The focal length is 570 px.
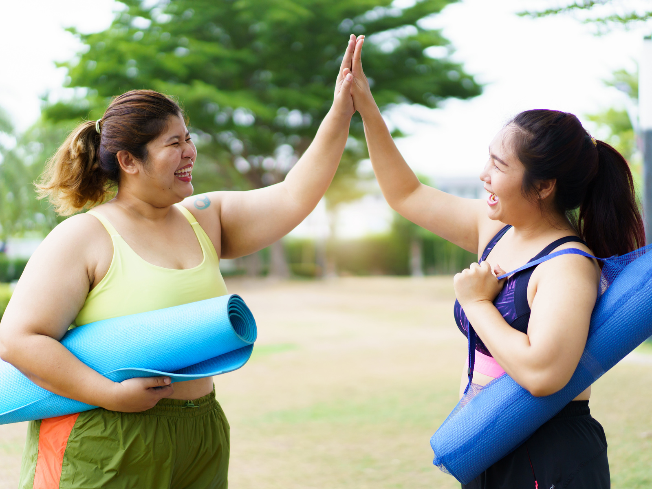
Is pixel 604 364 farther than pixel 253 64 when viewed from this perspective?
No

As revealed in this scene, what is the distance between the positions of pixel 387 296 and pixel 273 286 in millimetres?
3983

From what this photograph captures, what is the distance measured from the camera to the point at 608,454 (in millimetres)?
4132

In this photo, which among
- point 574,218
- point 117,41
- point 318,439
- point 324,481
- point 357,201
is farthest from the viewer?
point 357,201

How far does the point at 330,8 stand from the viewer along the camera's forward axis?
15.4 meters

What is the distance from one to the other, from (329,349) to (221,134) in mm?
11885

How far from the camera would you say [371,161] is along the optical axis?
216 centimetres

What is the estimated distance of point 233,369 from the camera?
5.20 ft

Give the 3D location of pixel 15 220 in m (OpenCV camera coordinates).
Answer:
(-10.75, -0.83, 20.16)

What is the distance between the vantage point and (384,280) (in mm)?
23726

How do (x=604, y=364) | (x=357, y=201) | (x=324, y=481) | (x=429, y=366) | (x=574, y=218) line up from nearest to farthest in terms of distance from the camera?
(x=604, y=364)
(x=574, y=218)
(x=324, y=481)
(x=429, y=366)
(x=357, y=201)

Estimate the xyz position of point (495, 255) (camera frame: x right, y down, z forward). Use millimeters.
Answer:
(522, 33, 1749)

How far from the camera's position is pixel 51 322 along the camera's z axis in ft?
4.91

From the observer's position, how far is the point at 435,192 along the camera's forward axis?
6.67 ft

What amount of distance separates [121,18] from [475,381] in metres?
17.3

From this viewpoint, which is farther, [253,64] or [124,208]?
[253,64]

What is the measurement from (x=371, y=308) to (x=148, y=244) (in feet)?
41.4

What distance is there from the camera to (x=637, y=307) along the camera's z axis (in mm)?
1411

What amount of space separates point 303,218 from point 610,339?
1.05 meters

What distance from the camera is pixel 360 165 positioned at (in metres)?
22.0

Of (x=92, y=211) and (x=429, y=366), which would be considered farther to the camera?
(x=429, y=366)

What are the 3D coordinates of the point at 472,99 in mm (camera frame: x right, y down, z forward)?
(4461, -4410, 17297)

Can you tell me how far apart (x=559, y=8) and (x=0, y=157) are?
14.1m
